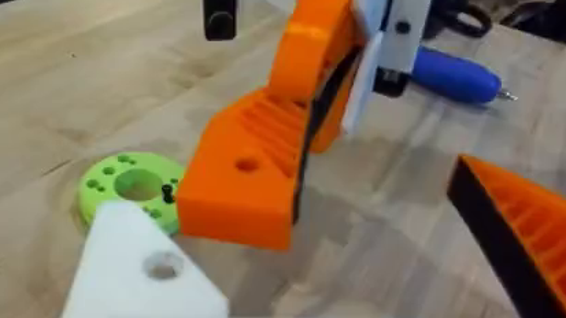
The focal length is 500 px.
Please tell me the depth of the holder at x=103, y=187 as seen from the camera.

369mm

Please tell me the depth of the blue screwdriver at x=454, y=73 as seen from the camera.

614mm

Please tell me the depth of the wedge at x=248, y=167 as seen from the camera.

172mm

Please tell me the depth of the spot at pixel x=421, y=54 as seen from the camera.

632mm

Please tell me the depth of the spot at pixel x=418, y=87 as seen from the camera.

646mm

